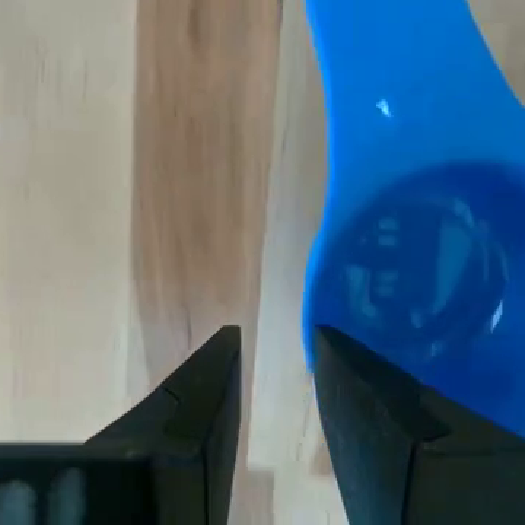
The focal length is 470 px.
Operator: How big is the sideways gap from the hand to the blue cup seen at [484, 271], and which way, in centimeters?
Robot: right: 6.3 centimeters
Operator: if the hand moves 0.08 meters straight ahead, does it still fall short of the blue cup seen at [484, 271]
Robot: no
